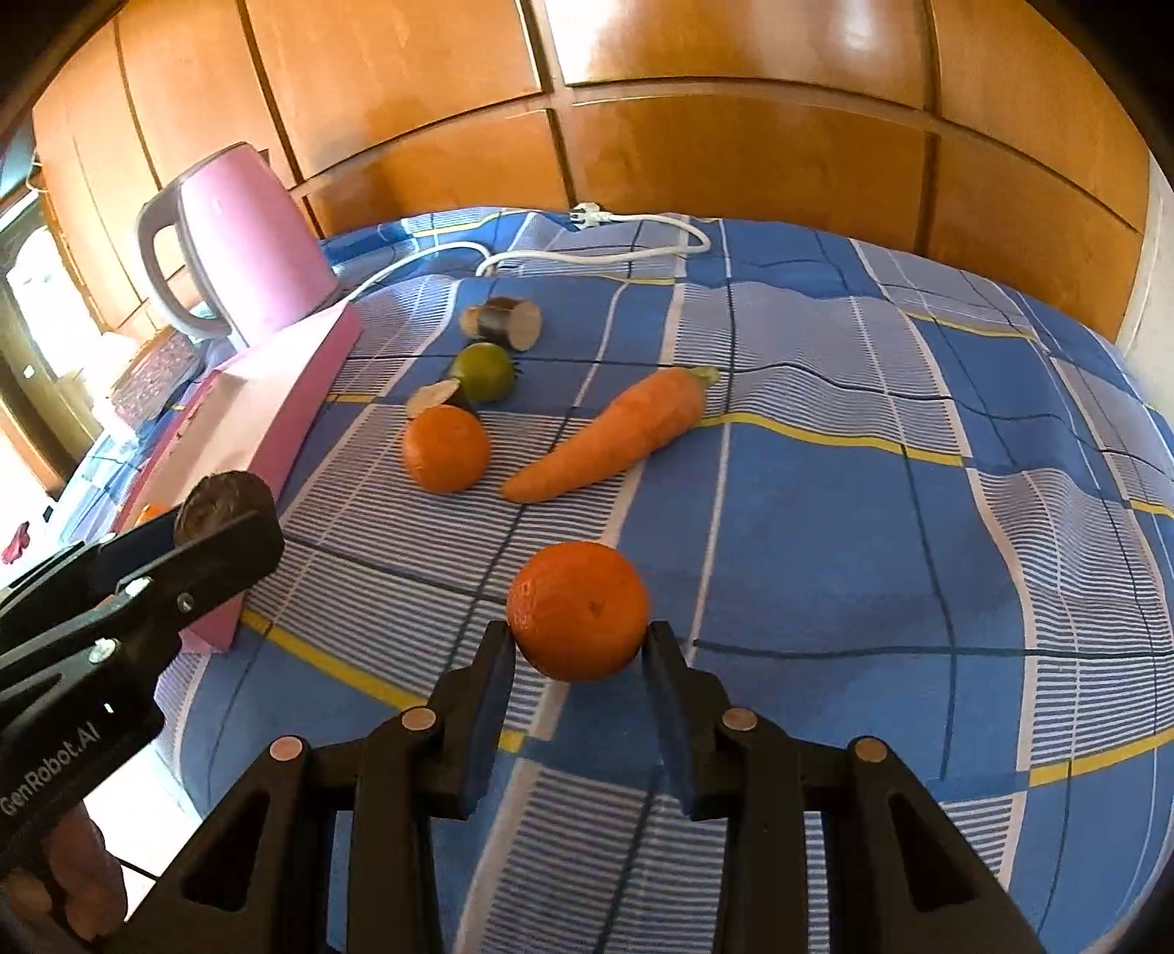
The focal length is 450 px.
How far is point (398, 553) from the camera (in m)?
0.181
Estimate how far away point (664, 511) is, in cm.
17.5
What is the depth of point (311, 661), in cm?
15.3
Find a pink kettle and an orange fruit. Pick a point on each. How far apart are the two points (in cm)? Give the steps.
Pink kettle: at (258, 266), depth: about 31.2 cm
Orange fruit: at (577, 604), depth: about 10.9 cm
Offset across the image: about 41.1 cm
Depth offset = 31.2 - 10.9 = 20.3 cm
Distance = sqrt(offset across the image^2 + depth offset^2) = sqrt(41.1^2 + 20.3^2) = 45.8 cm
